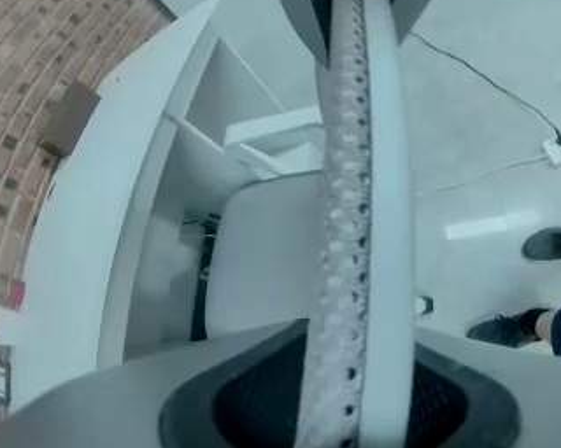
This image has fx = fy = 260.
**Question:** Please report the distance between the lens and point 488,203. [inches] Answer in a sentence.
**Answer:** From where the picture was taken, point 488,203 is about 26.9 inches away.

**Question:** What's the camera depth reading for point 523,298 (inches)? Answer in a sentence.
**Answer:** From where the picture was taken, point 523,298 is about 22.0 inches away.

**Question:** depth of point 516,238
[inches] Answer in a sentence.
**Answer:** From the viewpoint of this photo, point 516,238 is 24.0 inches away.

**Question:** how far away is point 507,147 from the camera in this shot
[inches] Answer in a sentence.
**Answer:** From the viewpoint of this photo, point 507,147 is 26.6 inches away.

**Question:** I need to know: is point 172,86 nearer the camera than point 440,104 is?
**Answer:** Yes

**Question:** camera to point 454,216 distance pls
[inches] Answer in a sentence.
**Answer:** The camera sees point 454,216 at a depth of 29.0 inches.

